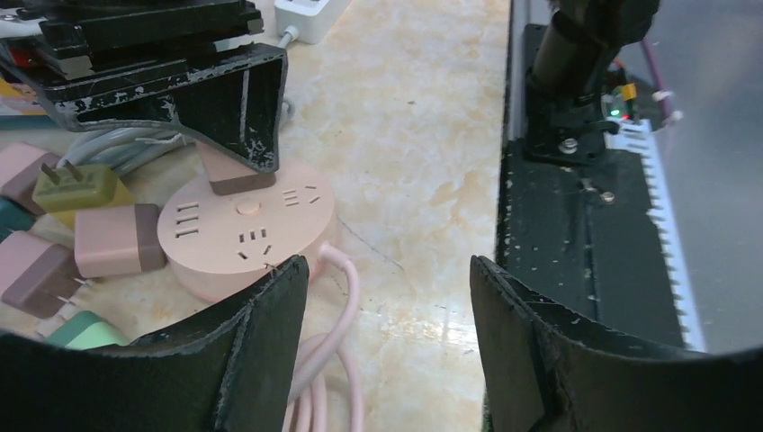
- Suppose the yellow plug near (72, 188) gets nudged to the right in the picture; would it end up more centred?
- yes
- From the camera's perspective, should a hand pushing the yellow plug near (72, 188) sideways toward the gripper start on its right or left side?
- left
